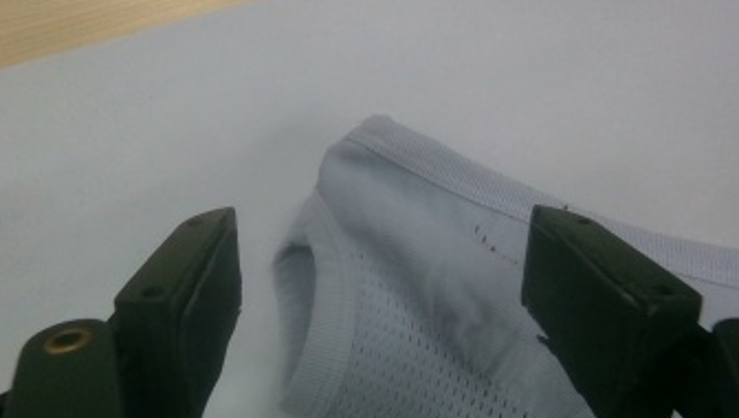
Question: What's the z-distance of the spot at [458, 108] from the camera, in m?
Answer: 0.256 metres.

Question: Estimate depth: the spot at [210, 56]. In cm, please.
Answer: 22.3 centimetres.

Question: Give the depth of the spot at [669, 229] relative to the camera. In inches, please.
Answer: 10.6 inches.

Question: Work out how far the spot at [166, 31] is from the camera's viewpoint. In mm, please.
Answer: 220 millimetres.

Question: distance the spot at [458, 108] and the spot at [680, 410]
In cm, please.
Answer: 20.0 centimetres.

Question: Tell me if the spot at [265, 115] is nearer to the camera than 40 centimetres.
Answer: Yes.

